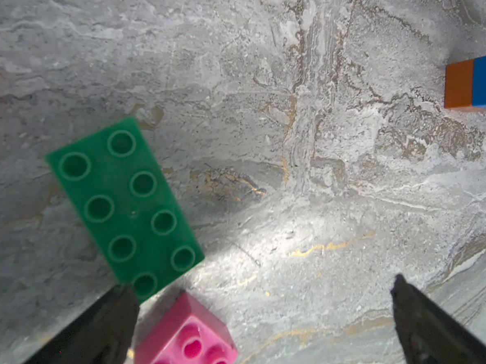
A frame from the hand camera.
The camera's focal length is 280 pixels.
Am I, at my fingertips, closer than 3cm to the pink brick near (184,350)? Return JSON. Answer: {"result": false}
